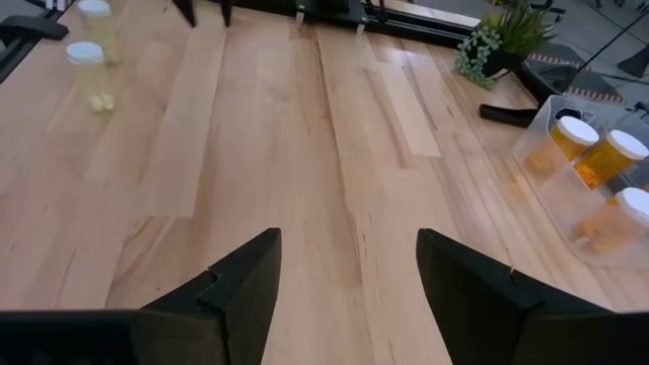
| the round white cap seen at (573,127) offset from gripper (L/R) | right by 279 mm |
| distance from camera to the round white cap seen at (573,127) | 379 mm |
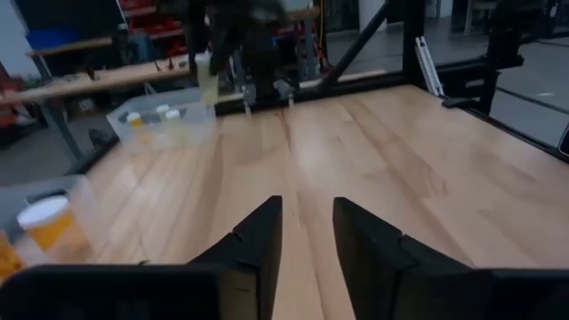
| the round white cap seen at (40,213) offset from gripper (L/R) | left by 269 mm |
| distance from camera to the round white cap seen at (40,213) | 298 mm |
